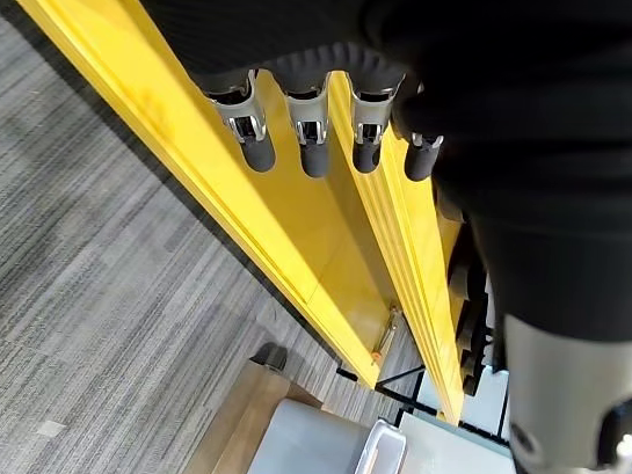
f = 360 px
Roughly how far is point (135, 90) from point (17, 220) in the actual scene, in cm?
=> 29.3 cm
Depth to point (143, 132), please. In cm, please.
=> 60.1 cm
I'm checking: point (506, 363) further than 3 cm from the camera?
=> yes
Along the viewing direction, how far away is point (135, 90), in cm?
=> 58.3 cm
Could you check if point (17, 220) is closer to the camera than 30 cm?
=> no
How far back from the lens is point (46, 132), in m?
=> 0.642 m
